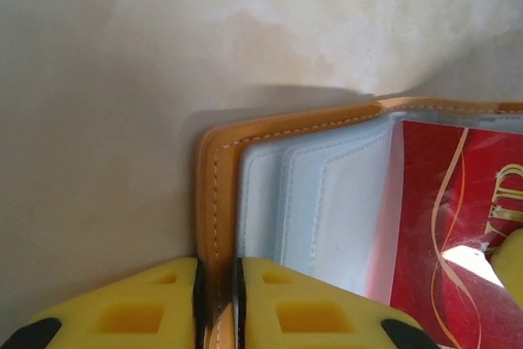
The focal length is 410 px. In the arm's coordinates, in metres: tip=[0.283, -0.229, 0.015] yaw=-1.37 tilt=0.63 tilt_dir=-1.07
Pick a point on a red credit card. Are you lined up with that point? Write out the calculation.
Red credit card: pixel (472, 230)
Spot straight below the gripper: (221, 276)
Error right in the picture ≈ 0.069 m
Error up in the picture ≈ 0.000 m
Picture right, in the arm's axes = (cos(yaw), sin(yaw)) = (cos(-1.37), sin(-1.37)) = (0.199, -0.980)
Picture up, in the arm's axes = (-sin(yaw), cos(yaw)) = (0.980, 0.199)
Move = error right × picture right + error up × picture up = 0.069 × (0.199, -0.980) + 0.000 × (0.980, 0.199) = (0.014, -0.068) m
Goal = tip + move = (0.283, -0.229) + (0.014, -0.068) = (0.297, -0.297) m
Distance to move = √(0.014² + (-0.068)²) = 0.069 m
Lined up (within 0.02 m)? 0.069 ≥ 0.02, so no
